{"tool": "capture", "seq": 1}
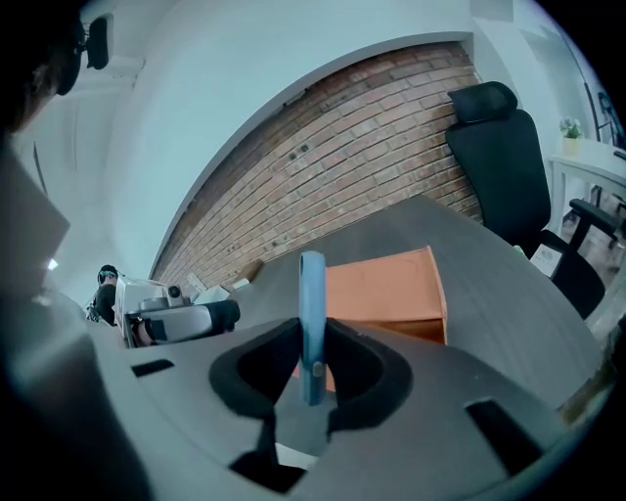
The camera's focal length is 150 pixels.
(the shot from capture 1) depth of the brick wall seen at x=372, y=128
Around 51.3 centimetres.
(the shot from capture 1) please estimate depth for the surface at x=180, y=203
Close to 74.9 centimetres.
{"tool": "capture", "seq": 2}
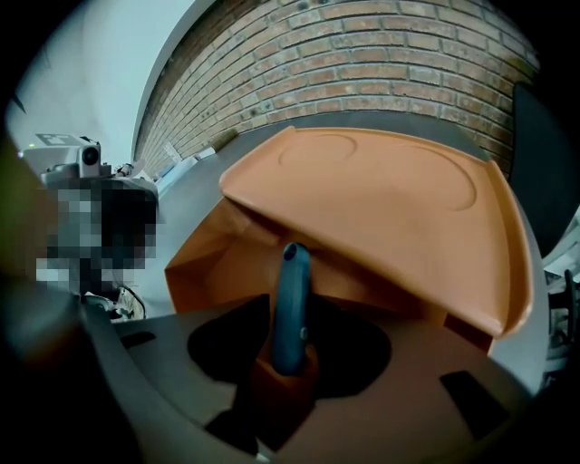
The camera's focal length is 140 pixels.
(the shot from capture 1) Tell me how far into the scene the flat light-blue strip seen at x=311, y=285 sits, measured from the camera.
It's 10.1 centimetres away.
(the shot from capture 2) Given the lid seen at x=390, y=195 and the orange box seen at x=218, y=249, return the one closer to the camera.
Should be the lid.
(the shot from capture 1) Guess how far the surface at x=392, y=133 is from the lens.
About 50.1 centimetres from the camera.
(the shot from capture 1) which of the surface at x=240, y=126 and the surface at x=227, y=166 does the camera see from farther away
It would be the surface at x=227, y=166.
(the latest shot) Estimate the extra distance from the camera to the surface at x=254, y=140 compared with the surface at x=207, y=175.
That's about 6.4 centimetres.
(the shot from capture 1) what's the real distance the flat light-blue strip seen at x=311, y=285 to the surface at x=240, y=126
My estimate is 73.9 centimetres.
